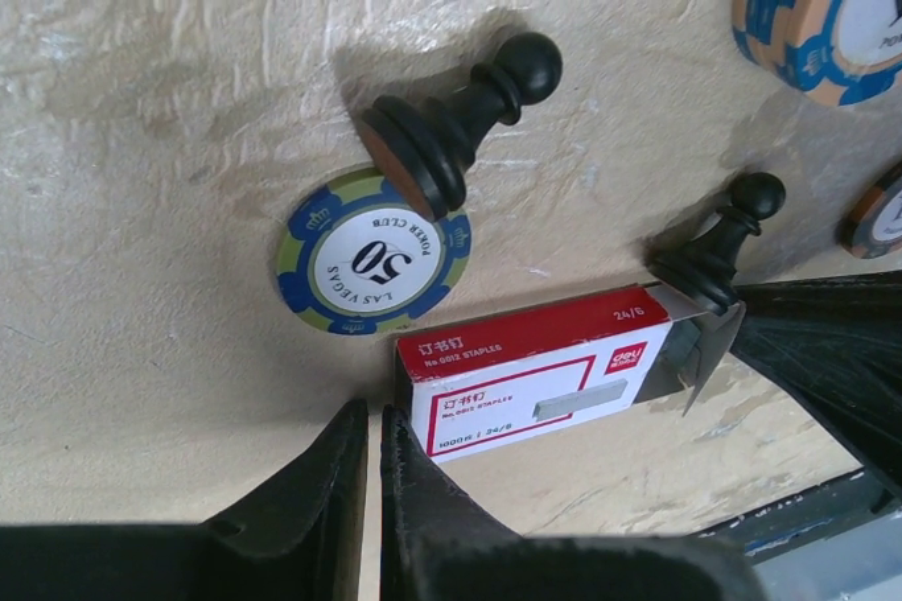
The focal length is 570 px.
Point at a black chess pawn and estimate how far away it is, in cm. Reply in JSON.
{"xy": [421, 141], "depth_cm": 7.9}
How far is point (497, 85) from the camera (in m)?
0.086
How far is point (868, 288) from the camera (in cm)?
12.8
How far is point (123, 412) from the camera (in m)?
0.124
